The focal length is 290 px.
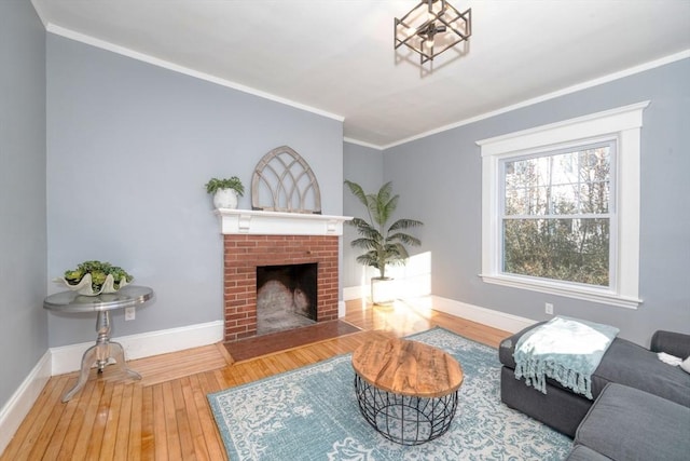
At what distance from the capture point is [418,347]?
195 cm

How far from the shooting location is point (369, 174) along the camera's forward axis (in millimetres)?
4977

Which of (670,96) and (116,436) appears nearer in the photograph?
(116,436)

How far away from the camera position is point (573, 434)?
163cm

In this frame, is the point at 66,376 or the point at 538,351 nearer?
the point at 538,351

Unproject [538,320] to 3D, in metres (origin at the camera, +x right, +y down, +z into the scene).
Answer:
(2.17, 1.00, 3.19)

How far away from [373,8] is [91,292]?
2767 mm

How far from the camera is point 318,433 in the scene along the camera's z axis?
1664 millimetres

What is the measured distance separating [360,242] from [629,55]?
343 centimetres

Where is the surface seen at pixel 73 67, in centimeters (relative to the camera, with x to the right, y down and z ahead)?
(-219, -131, 230)

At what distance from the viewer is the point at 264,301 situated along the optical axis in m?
3.79

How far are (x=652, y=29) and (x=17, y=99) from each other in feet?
14.3

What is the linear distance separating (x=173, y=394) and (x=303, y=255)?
183 cm

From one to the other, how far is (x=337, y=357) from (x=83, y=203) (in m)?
2.51

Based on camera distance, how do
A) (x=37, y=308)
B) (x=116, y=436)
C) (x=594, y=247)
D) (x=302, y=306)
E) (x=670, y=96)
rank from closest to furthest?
(x=116, y=436) < (x=37, y=308) < (x=670, y=96) < (x=594, y=247) < (x=302, y=306)

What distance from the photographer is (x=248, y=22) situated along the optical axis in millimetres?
2102

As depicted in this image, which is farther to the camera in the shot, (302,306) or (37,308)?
(302,306)

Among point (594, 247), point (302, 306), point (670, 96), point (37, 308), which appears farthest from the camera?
point (302, 306)

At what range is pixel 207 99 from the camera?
2869 millimetres

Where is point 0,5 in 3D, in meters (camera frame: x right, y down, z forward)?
(-1.90, -1.24, 1.58)

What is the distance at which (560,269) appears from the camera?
313cm

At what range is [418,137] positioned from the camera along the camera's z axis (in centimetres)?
445

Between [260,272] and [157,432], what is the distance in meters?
2.10
